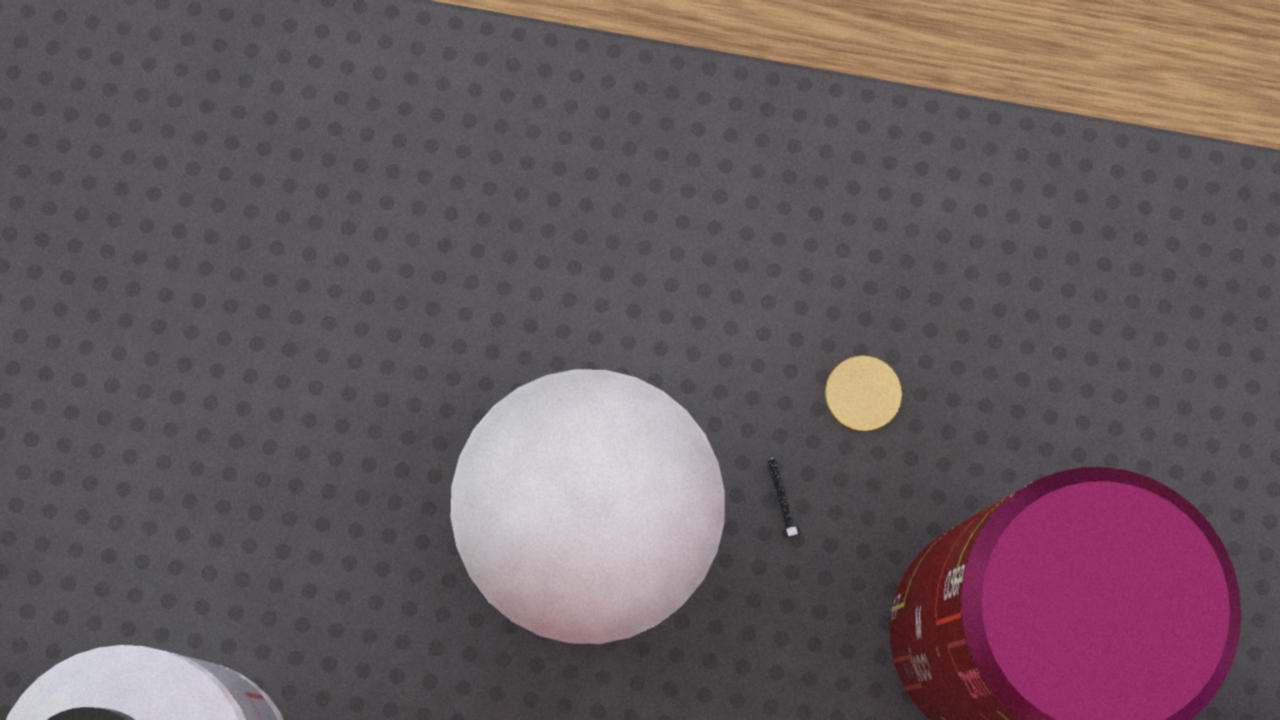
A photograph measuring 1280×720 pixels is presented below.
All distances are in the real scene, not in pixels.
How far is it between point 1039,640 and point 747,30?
1149 millimetres

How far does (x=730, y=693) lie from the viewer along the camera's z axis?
0.618 metres

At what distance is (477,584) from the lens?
0.579 m

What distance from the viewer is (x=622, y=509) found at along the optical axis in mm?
553

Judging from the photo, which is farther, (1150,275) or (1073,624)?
(1150,275)

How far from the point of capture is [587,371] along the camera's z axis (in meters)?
0.583

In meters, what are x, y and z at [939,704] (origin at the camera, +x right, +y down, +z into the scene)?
(0.080, 0.092, 0.579)

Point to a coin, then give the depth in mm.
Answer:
(863,393), 633 mm

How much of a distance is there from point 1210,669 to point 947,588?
0.065m

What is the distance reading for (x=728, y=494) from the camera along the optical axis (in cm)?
62.9

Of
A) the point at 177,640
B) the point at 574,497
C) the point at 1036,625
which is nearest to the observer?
the point at 1036,625

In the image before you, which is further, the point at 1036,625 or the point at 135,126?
the point at 135,126

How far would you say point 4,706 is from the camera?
2.004 ft

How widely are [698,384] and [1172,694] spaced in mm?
184

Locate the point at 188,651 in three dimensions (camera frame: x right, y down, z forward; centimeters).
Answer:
(-12.8, 8.3, 61.5)

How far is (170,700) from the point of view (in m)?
0.510

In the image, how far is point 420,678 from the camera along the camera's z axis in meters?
0.616

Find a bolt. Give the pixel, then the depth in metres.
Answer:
(782,501), 0.625 metres

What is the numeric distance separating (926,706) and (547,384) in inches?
5.47
